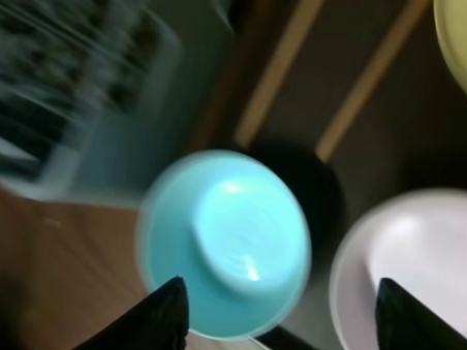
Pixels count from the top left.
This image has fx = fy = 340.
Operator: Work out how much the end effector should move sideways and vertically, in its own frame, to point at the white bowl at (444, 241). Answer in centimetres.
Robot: Move the gripper 10.7 cm to the right and 5.1 cm down.
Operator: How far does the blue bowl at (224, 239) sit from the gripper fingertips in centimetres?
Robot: My estimate: 17.7 cm.
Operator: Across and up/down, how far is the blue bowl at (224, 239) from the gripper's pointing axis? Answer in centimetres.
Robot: Aligning the claw with the blue bowl at (224, 239) in the tool frame takes 4.3 cm to the left and 7.9 cm down.
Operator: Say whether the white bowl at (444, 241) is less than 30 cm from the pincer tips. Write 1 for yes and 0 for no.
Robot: 1
